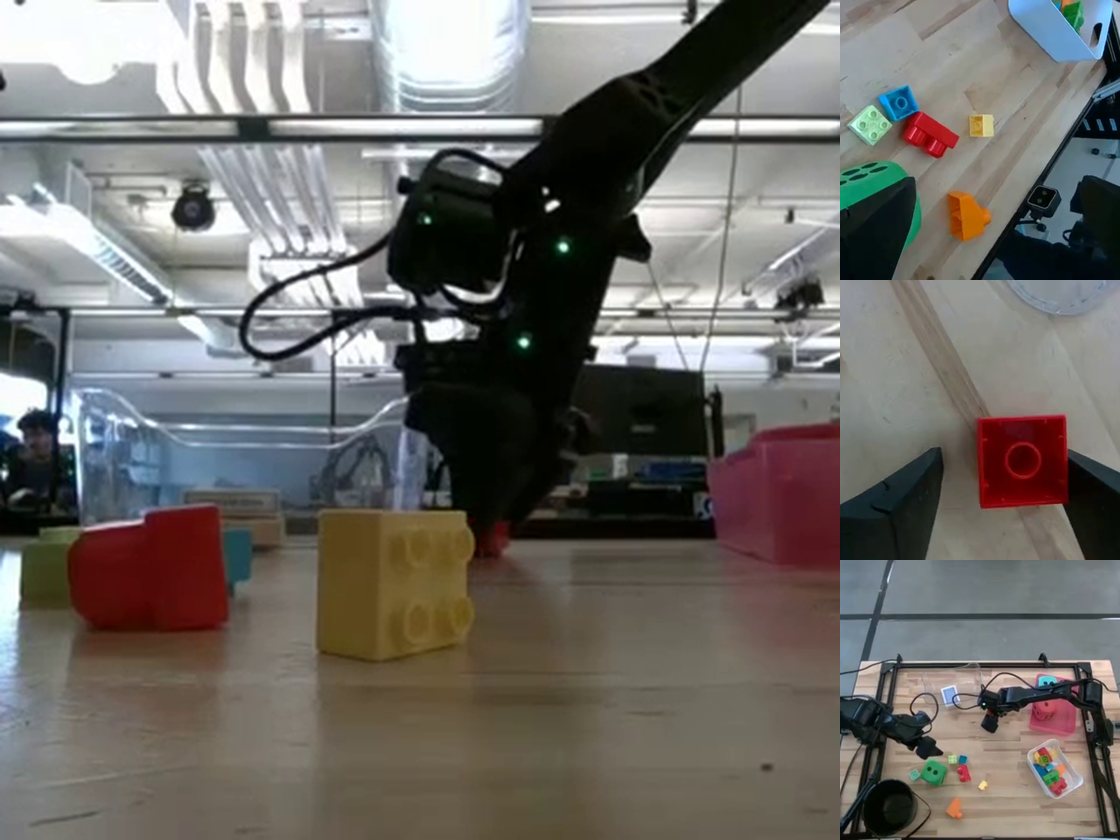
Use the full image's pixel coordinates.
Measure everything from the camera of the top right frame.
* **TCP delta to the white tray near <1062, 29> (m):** 0.126 to the right, 0.089 up, 0.349 forward
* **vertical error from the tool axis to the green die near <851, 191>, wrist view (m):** 0.056 down
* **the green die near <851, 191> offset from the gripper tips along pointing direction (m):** 0.088
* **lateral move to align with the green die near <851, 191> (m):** 0.117 to the left
